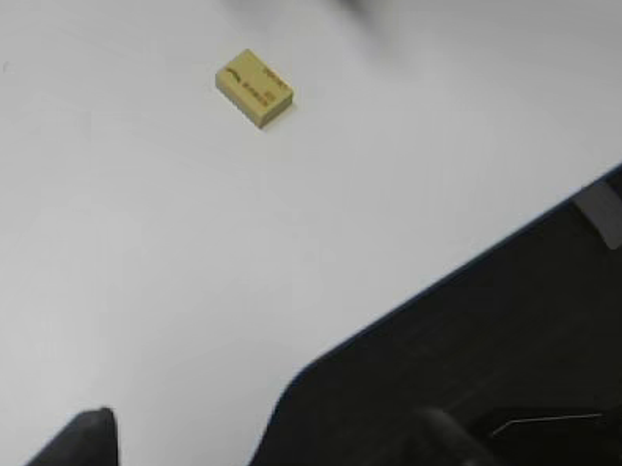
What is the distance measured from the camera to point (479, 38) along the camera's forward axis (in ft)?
1.266

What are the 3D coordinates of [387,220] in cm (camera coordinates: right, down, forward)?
(3.3, -0.5, 34.4)

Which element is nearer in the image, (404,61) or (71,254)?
(71,254)

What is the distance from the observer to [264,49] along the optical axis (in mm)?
372

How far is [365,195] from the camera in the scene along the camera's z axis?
34.7 cm

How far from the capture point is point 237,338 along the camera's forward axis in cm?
31.6

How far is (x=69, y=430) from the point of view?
0.105 meters

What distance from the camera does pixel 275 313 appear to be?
0.322 meters

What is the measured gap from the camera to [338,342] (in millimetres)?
320

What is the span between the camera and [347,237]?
0.338m

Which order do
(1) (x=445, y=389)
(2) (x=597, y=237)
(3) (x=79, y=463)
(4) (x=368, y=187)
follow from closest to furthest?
(3) (x=79, y=463)
(4) (x=368, y=187)
(1) (x=445, y=389)
(2) (x=597, y=237)

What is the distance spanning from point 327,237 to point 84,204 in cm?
10.7

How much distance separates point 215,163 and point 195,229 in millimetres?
33

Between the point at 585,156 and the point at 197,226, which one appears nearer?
the point at 197,226

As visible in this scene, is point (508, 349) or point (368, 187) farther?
point (508, 349)

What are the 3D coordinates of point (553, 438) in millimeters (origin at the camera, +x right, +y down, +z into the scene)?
(276, 236, 911)

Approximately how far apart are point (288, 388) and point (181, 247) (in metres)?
0.075

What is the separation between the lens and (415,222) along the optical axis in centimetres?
34.5

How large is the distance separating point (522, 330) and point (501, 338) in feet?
0.101

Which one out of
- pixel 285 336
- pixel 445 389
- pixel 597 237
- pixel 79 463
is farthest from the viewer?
pixel 597 237

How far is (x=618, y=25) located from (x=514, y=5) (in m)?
0.050

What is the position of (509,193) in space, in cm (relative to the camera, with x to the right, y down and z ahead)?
(8.8, -1.7, 35.5)

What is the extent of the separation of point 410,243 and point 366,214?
0.023 metres
